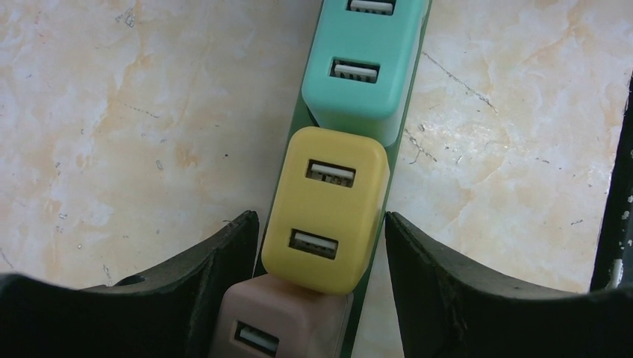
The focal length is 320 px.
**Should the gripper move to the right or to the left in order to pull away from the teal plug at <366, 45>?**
Left.

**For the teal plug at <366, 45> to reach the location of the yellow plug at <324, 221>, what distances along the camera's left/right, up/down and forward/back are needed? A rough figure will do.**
0 inches left, 2 inches down, 0 inches forward.

